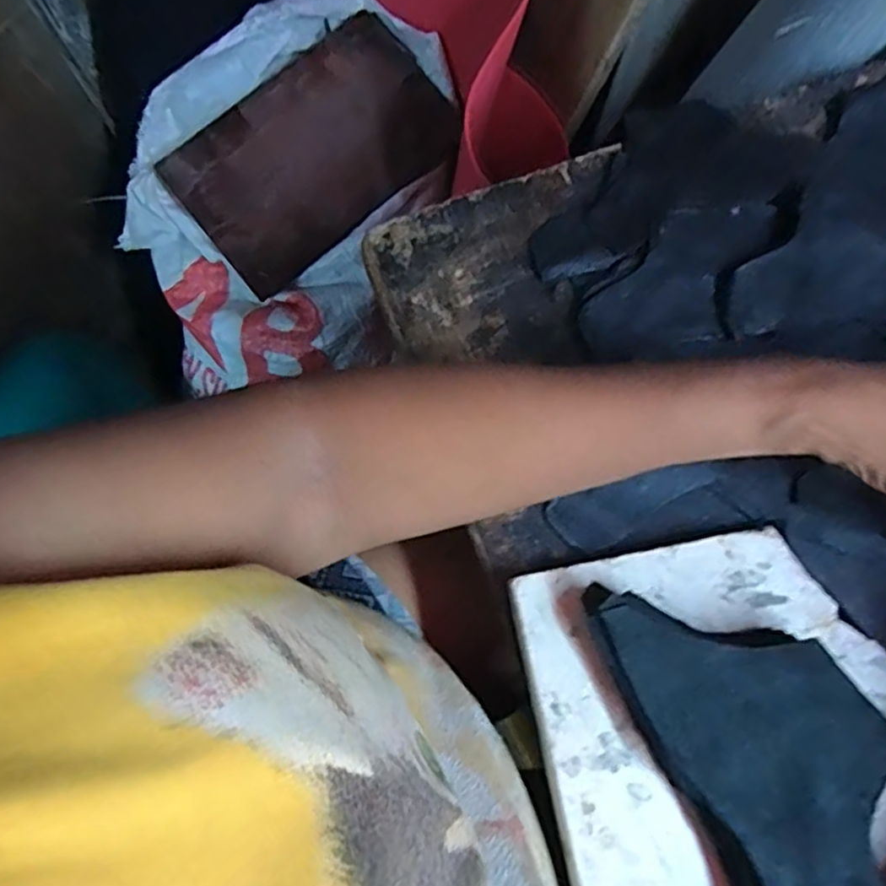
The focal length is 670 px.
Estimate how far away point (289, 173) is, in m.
0.681
